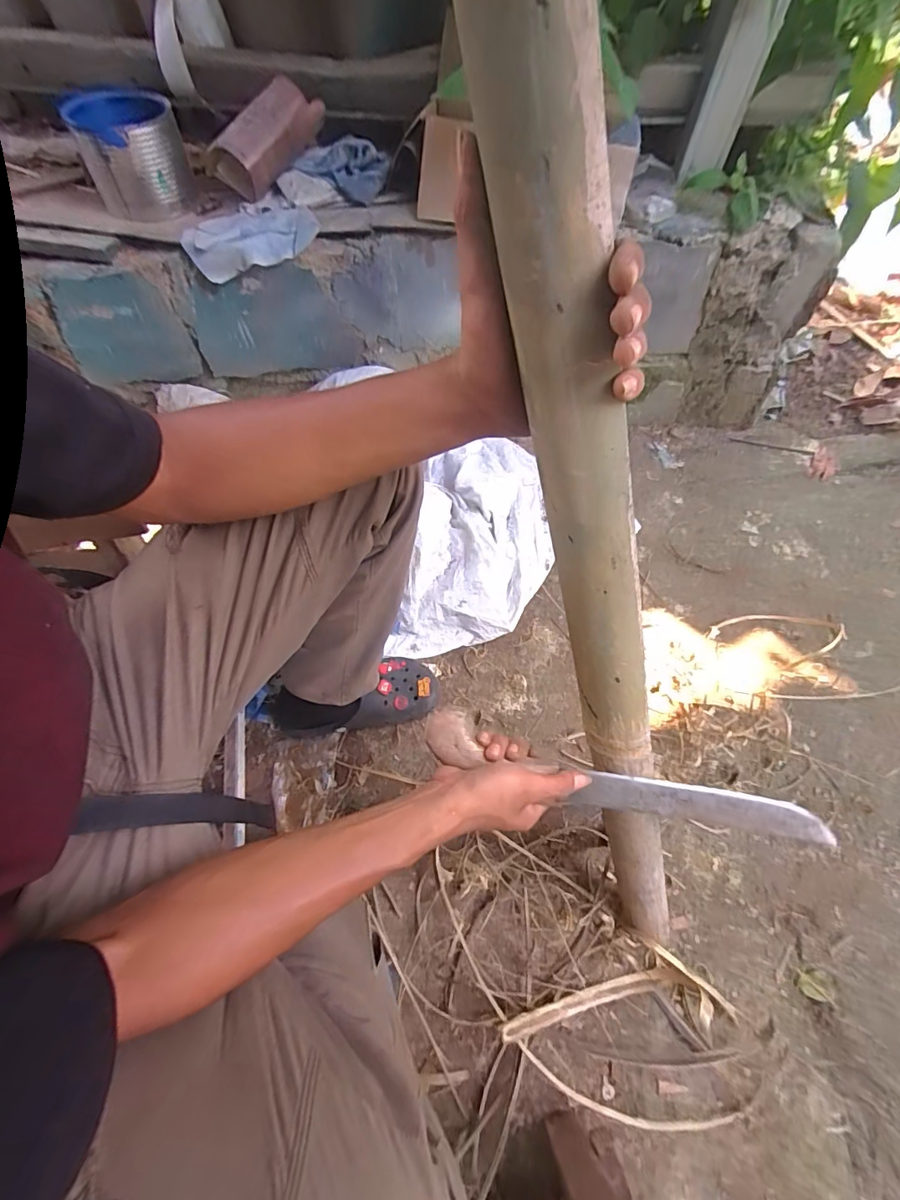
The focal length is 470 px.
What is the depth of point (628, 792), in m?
0.412
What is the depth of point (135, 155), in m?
0.702
